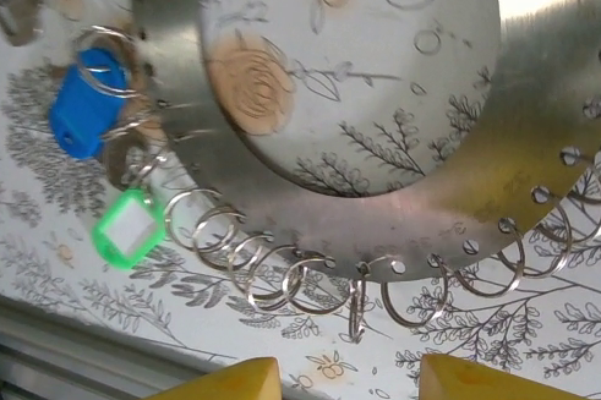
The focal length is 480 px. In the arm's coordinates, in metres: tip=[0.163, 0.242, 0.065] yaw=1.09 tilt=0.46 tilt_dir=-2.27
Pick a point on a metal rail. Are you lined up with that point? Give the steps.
Metal rail: at (97, 376)
Going straight down, the gripper lands at: (422, 271)
Offset right in the picture ≈ -0.167 m
Offset up in the picture ≈ -0.099 m
Picture right, in the arm's axes = (cos(yaw), sin(yaw)) = (cos(1.09), sin(1.09)) = (0.462, 0.887)
Picture up, in the arm's axes = (-sin(yaw), cos(yaw)) = (-0.887, 0.462)
Move = offset right · picture right + offset up · picture up = -0.167 · (0.462, 0.887) + (-0.099) · (-0.887, 0.462) = (0.011, -0.194) m
Goal = tip + move = (0.163, 0.242) + (0.011, -0.194) = (0.174, 0.048) m
Length of the move = √(0.011² + (-0.194)²) = 0.194 m
Lined up (within 0.02 m)? 0.194 ≥ 0.02, so no
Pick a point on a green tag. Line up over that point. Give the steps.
Green tag: at (124, 233)
Going straight down, the gripper lands at: (422, 271)
Offset right in the picture ≈ -0.120 m
Offset up in the picture ≈ -0.010 m, after correcting for the viewing angle (in raw pixels, the point is above the landing spot)
Picture right, in the arm's axes = (cos(yaw), sin(yaw)) = (cos(1.09), sin(1.09)) = (0.462, 0.887)
Picture up, in the arm's axes = (-sin(yaw), cos(yaw)) = (-0.887, 0.462)
Move = offset right · picture right + offset up · picture up = -0.120 · (0.462, 0.887) + (-0.010) · (-0.887, 0.462) = (-0.047, -0.111) m
Goal = tip + move = (0.163, 0.242) + (-0.047, -0.111) = (0.116, 0.131) m
Length of the move = √((-0.047)² + (-0.111)²) = 0.121 m
Lined up to begin with (within 0.02 m)? 0.121 ≥ 0.02, so no
